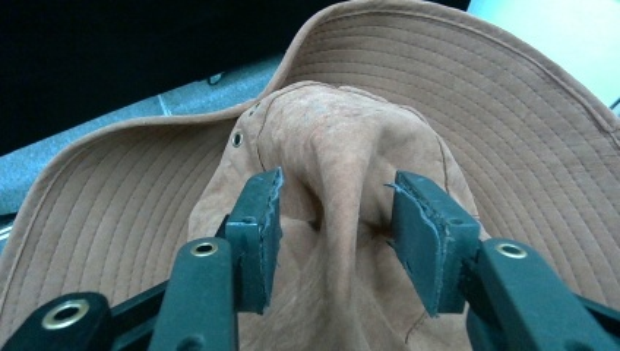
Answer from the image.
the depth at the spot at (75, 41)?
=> 95.7 centimetres.
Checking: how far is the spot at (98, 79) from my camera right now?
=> 109.5 centimetres.
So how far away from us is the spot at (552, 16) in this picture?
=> 108.8 centimetres.
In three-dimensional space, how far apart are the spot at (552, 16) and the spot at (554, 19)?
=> 1.4 centimetres.
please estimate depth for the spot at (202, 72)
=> 127.8 centimetres.
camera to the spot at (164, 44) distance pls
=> 110.0 centimetres.
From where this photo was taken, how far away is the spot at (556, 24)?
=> 108.8 centimetres.
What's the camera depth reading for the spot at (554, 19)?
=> 108.6 centimetres.
